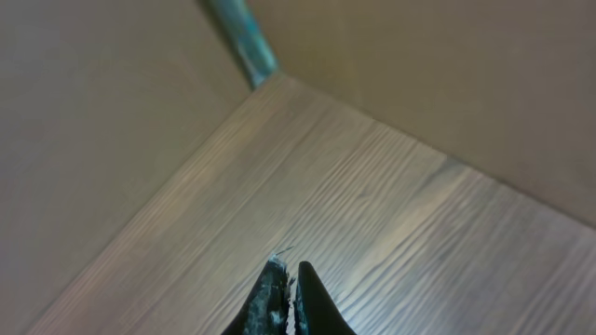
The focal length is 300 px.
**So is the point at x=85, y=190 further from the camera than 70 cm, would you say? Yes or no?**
No

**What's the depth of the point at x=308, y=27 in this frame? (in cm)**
42.3 cm

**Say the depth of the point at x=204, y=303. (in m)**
0.444 m

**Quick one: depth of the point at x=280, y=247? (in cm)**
44.4 cm

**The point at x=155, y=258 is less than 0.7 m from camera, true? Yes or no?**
Yes

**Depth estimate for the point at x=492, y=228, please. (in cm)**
36.5 cm

